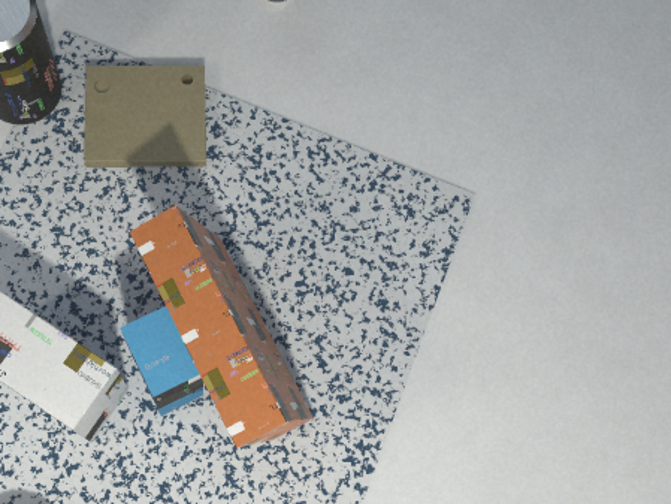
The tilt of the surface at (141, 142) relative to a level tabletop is 0 deg.
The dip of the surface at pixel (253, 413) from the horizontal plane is 17 deg.
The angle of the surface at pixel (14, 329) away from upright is 90 deg.
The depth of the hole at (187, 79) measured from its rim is 0.9 cm.
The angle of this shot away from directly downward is 20 deg.
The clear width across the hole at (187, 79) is 1.0 cm.
